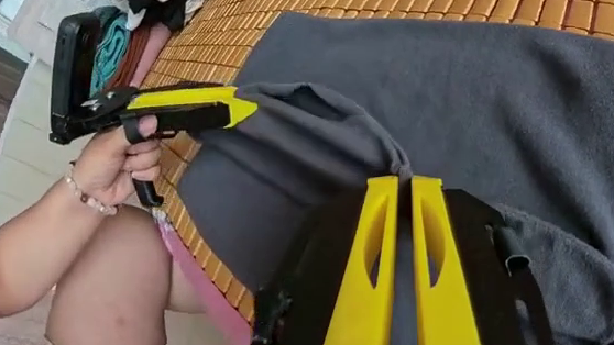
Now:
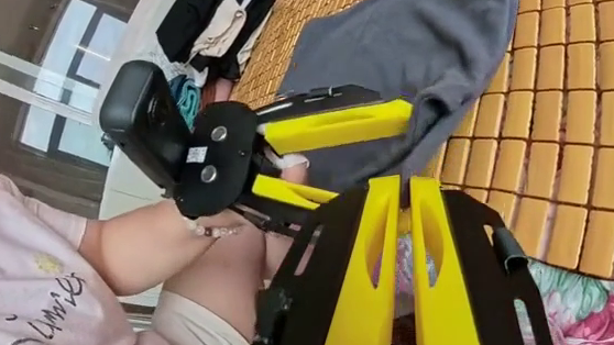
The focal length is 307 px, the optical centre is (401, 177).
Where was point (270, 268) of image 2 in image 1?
[174, 316]
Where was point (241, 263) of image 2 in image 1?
[139, 316]
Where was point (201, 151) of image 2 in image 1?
moved
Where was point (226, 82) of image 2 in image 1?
[163, 30]
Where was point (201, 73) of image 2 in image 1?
[137, 14]
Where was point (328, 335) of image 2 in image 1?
on the gripper
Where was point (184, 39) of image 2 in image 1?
out of view
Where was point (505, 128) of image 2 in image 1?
out of view
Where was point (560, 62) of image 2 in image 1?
out of view
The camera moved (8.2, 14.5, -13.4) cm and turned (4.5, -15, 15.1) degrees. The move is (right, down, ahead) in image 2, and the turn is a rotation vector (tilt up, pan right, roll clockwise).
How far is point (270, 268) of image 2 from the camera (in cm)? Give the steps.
Match in image 1: (174, 316)
Lens distortion: too large to triangulate
Estimated depth ≈ 57.1 cm
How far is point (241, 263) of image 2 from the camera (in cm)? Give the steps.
Match in image 1: (139, 316)
Lens distortion: too large to triangulate
Estimated depth ≈ 49.7 cm
